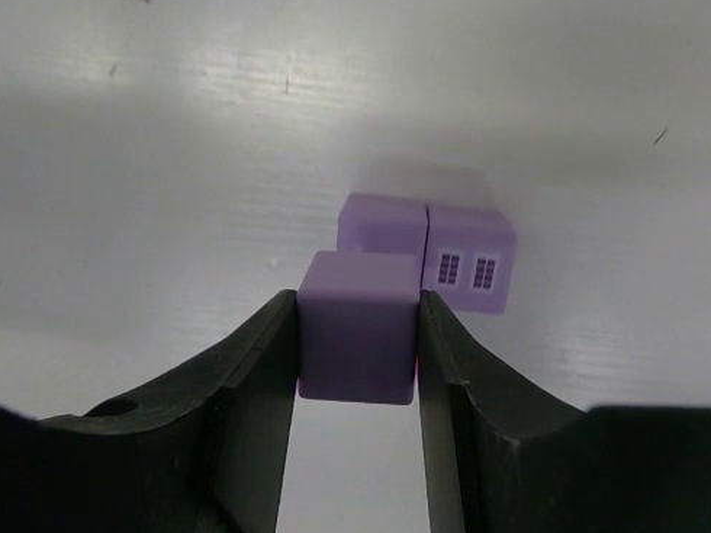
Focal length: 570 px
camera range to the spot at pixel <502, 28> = 19.2 cm
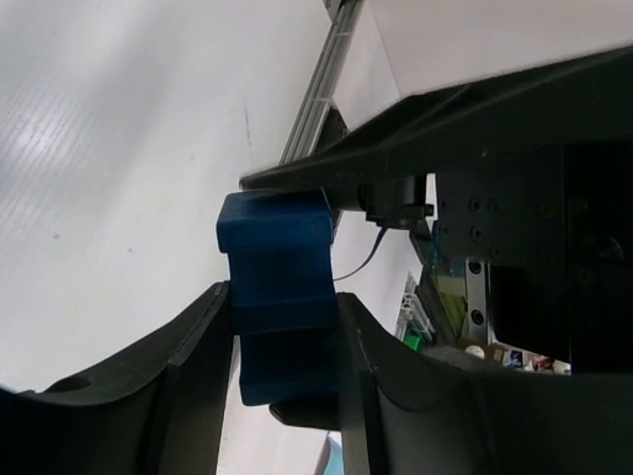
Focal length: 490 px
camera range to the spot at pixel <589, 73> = 10.8 cm
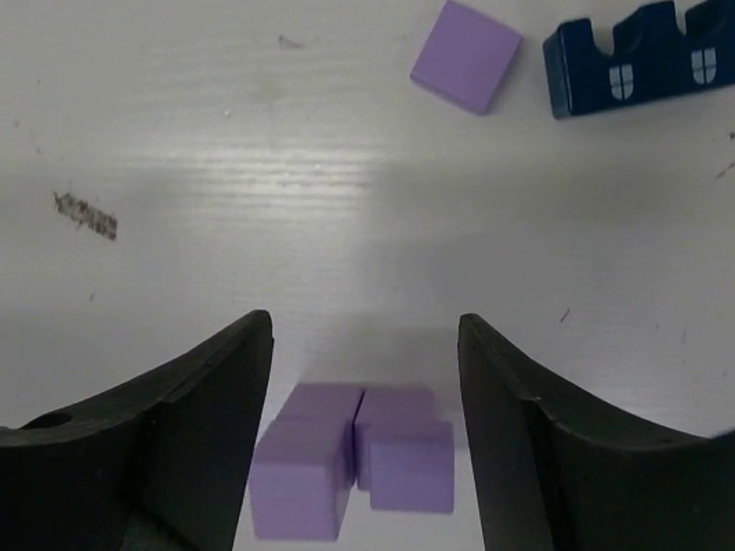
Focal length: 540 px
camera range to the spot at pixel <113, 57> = 21.7 cm
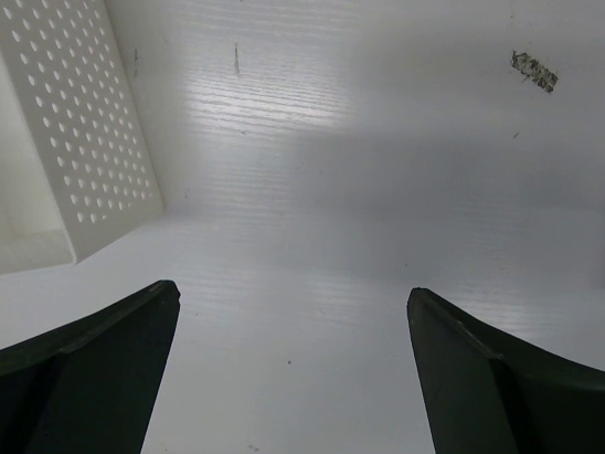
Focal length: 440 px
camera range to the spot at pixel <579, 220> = 27.0 cm
